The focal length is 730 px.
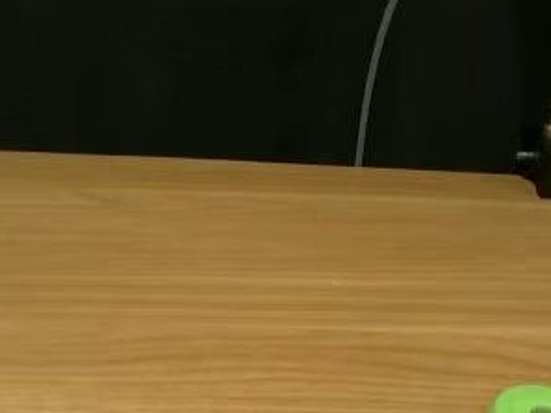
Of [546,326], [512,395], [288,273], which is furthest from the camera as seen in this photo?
[288,273]

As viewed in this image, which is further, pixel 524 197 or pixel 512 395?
pixel 524 197

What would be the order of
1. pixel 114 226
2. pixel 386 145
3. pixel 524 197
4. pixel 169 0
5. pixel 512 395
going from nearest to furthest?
pixel 512 395, pixel 114 226, pixel 524 197, pixel 169 0, pixel 386 145

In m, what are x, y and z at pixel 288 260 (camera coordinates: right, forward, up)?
(0.008, 0.468, -0.035)

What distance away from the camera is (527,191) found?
23.89 inches

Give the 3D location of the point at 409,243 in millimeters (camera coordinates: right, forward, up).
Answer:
(91, 504, -26)

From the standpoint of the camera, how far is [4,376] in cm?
33.8

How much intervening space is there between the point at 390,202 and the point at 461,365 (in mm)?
206

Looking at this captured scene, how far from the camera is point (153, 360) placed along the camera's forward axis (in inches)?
14.20

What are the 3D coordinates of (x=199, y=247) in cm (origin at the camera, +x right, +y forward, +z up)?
(-5.0, 47.5, -2.7)

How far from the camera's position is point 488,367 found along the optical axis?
0.378 meters

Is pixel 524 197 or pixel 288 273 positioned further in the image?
pixel 524 197

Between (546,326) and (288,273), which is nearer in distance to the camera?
(546,326)

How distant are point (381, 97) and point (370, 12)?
7.9 cm

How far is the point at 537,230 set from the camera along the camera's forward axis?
54.0cm

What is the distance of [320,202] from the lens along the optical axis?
55.6cm

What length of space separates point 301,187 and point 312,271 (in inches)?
5.25

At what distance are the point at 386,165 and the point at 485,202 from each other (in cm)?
17.7

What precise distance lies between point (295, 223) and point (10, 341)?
0.224m

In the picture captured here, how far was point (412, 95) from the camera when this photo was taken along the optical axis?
71.5 centimetres

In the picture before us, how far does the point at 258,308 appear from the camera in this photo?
1.357ft

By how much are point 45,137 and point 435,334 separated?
461 mm

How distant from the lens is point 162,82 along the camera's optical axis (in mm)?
699
